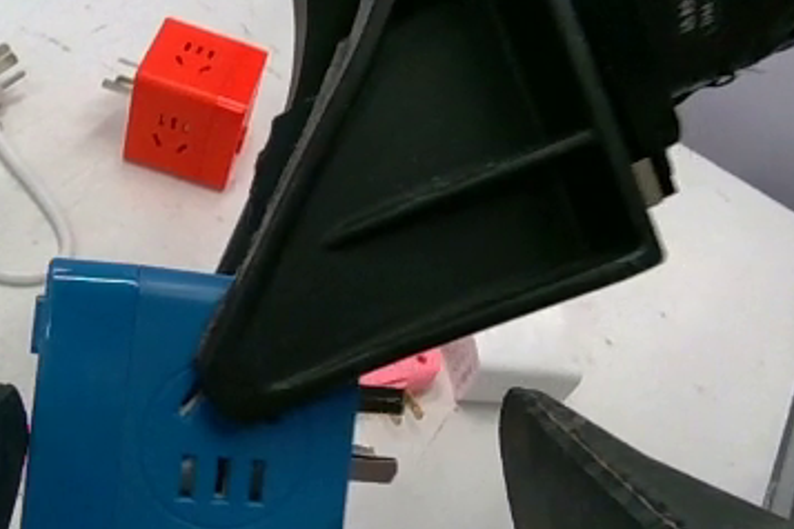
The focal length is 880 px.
Prompt: Looking at the gripper camera image, is the orange-red cube adapter wider than 3 centimetres?
Response: Yes

Prompt: Answer farther or closer: relative to the camera, which way must the blue square adapter plug move to reach the orange-red cube adapter?
Response: farther

Prompt: Given the blue square adapter plug, is the orange-red cube adapter down or up from it in the picture?
Response: up

